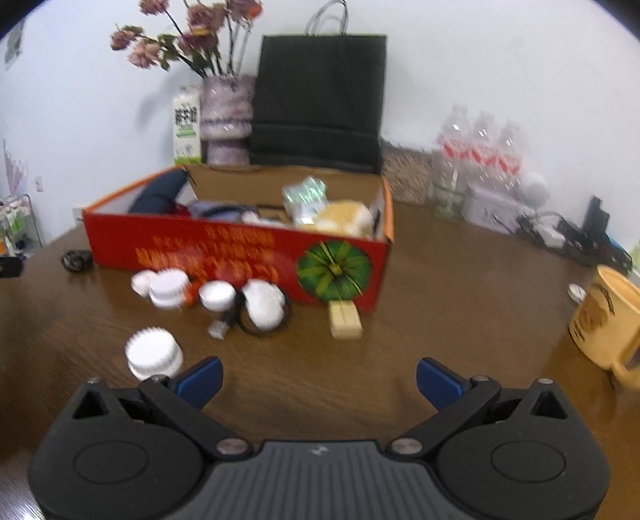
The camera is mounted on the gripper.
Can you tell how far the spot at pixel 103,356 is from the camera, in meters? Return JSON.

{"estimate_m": 0.184}

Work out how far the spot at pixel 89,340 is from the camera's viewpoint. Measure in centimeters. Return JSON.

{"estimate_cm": 19.5}

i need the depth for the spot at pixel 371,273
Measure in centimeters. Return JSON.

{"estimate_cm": 23.0}

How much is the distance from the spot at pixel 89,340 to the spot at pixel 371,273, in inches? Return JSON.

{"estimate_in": 9.7}

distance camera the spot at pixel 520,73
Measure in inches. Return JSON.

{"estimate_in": 15.9}

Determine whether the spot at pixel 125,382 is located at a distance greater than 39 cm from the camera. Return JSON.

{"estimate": false}

